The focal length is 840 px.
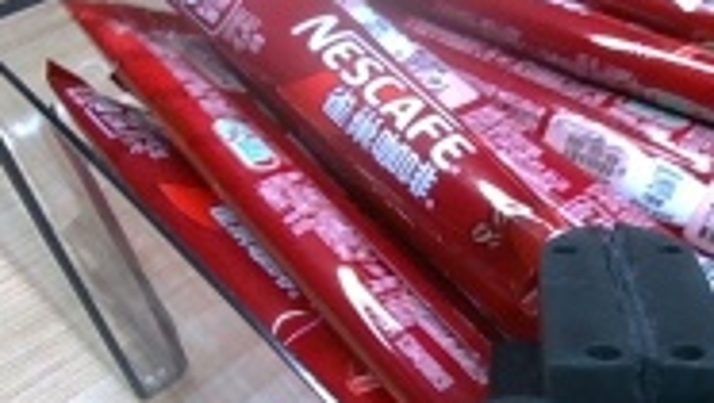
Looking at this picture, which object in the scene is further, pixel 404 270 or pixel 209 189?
pixel 209 189

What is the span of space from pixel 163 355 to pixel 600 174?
11.2 centimetres

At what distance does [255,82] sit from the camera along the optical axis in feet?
0.486

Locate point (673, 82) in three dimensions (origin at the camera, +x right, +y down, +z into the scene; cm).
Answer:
(5.2, -2.0, 13.3)

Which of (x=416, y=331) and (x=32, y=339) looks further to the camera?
(x=32, y=339)

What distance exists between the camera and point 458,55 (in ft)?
0.501

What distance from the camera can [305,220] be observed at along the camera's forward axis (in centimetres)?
12.8

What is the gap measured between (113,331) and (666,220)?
0.127m

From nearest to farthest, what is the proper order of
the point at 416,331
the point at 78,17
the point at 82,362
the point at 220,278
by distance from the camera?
the point at 416,331 < the point at 220,278 < the point at 78,17 < the point at 82,362

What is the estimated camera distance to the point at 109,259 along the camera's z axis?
17.7 centimetres

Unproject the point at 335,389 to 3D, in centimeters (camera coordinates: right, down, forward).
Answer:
(-0.3, 2.6, 11.9)

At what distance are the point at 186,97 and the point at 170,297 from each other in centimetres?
3.8

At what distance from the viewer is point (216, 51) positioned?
0.154m

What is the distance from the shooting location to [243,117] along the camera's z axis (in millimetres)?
145

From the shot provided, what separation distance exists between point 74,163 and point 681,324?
115mm

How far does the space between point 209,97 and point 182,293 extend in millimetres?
34

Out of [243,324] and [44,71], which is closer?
[243,324]

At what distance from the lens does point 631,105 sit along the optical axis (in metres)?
0.141

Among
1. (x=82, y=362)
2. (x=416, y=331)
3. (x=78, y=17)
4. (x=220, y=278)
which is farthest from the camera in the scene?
(x=82, y=362)

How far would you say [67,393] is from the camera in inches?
8.74

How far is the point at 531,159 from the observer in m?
0.132

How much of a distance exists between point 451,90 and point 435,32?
0.024m

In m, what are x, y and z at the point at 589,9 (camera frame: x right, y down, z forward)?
(0.042, -0.035, 0.148)
